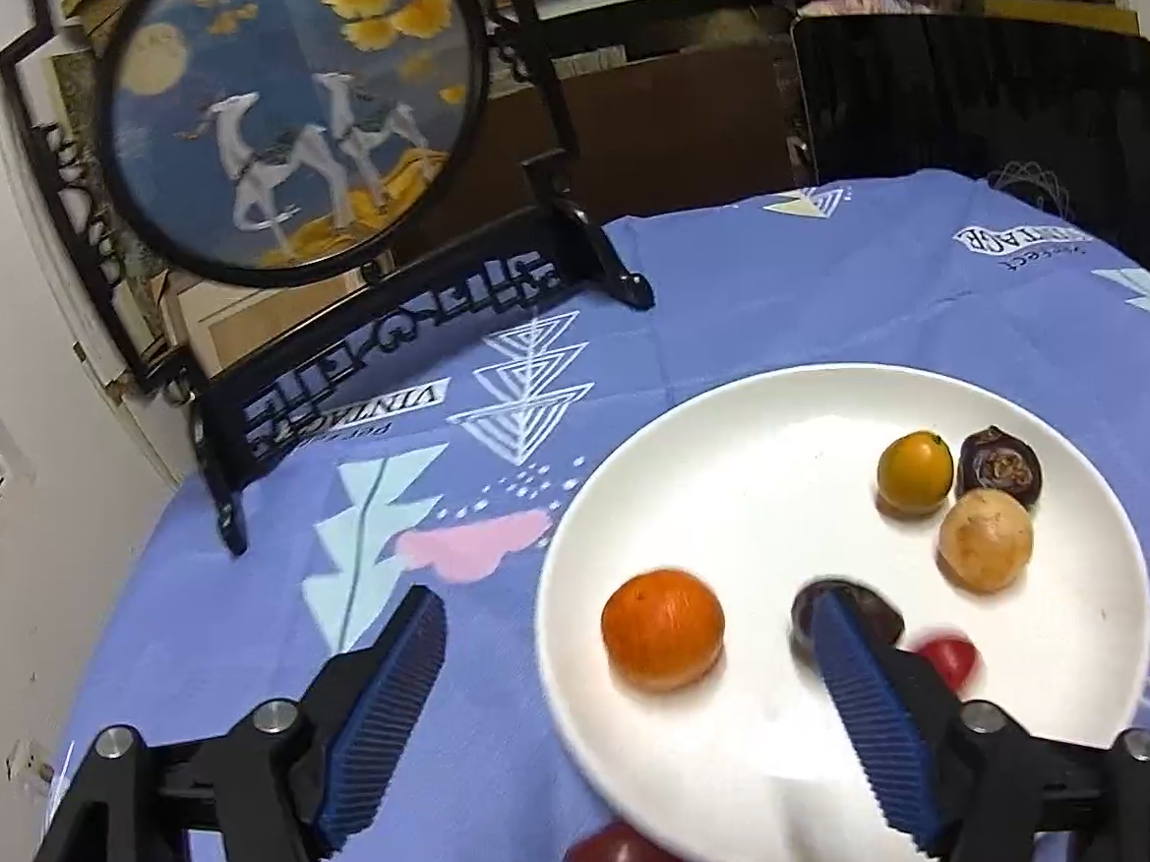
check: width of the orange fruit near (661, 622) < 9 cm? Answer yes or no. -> Yes
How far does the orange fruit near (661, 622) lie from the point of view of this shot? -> Close to 20.5 cm.
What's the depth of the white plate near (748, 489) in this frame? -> Roughly 29.6 cm.
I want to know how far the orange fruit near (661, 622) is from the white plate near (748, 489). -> Roughly 10.9 cm in a straight line.
